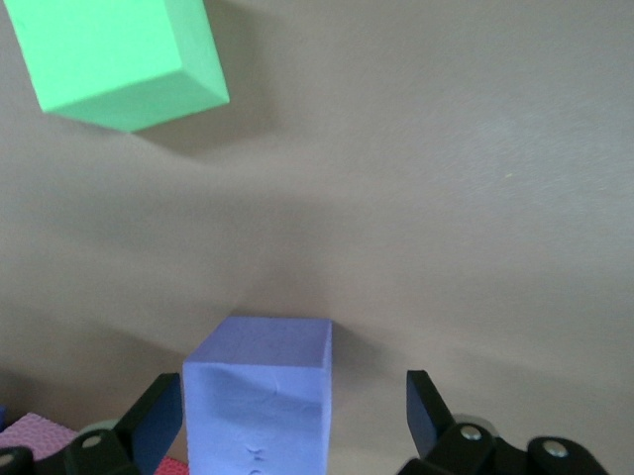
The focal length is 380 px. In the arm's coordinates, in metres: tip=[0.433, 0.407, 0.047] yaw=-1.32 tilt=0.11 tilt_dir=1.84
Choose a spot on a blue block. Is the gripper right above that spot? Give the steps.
Blue block: at (259, 378)
Spot straight below the gripper: (294, 378)
Gap right in the image ≈ -0.014 m
Gap up in the image ≈ 0.003 m
Image right, in the arm's axes = (cos(yaw), sin(yaw)) = (cos(-1.32), sin(-1.32)) = (0.248, -0.969)
Image up, in the arm's axes = (-sin(yaw), cos(yaw)) = (0.969, 0.248)
Move = gap right × image right + gap up × image up = -0.014 × (0.248, -0.969) + 0.003 × (0.969, 0.248) = (-0.001, 0.014) m
Goal = tip + move = (0.433, 0.407) + (-0.001, 0.014) = (0.432, 0.421) m
Distance to move = √((-0.001)² + 0.014²) = 0.014 m
Lined up (within 0.02 m)? 0.014 < 0.02, so yes
